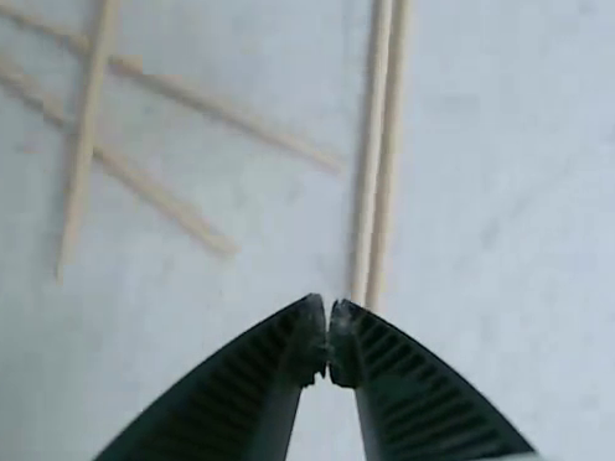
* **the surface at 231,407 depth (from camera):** 99 millimeters
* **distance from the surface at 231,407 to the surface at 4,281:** 154 millimeters
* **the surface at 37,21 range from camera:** 222 millimeters
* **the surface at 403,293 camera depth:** 225 millimeters
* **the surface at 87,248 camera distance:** 219 millimeters
